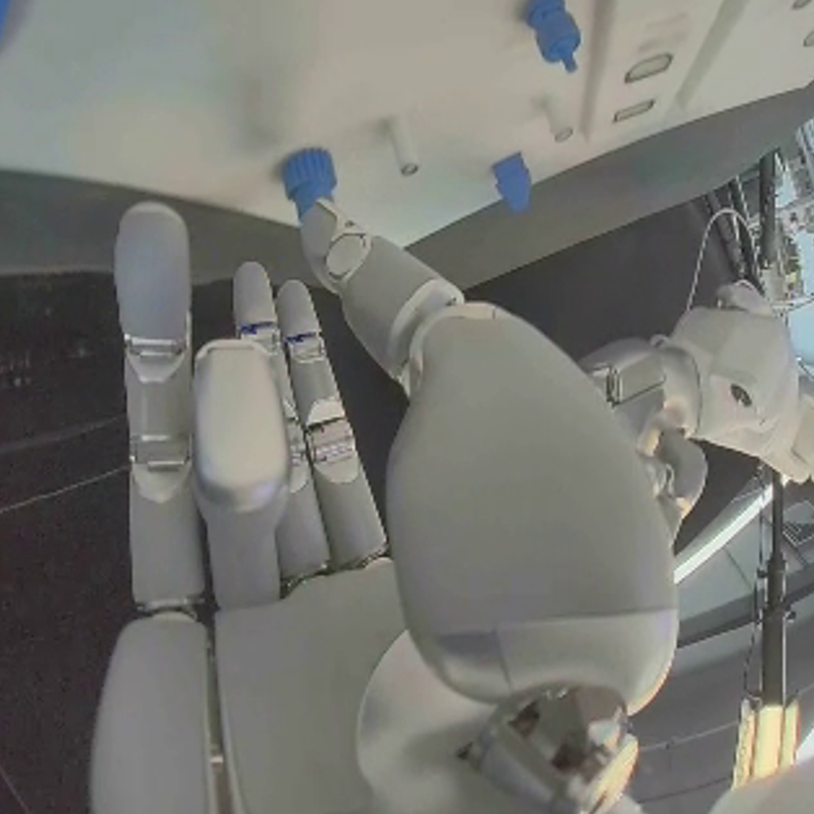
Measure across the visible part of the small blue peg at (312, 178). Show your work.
Physical span ≈ 2.1 cm
Endpoints: (285, 194), (333, 167)
Span in pixels = sqrt((333 - 285)^2 + (194 - 167)^2) = 55 px
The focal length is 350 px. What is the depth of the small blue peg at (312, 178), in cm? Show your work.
Distance = focal length * physical span / span in pixels = 350 * 2.1 / 55 = 13.4 cm
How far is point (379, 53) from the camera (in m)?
0.094
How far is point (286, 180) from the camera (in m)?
0.132
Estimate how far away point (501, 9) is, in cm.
8.6
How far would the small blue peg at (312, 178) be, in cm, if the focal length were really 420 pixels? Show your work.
Distance = focal length * physical span / span in pixels = 420 * 2.1 / 55 = 16.0 cm
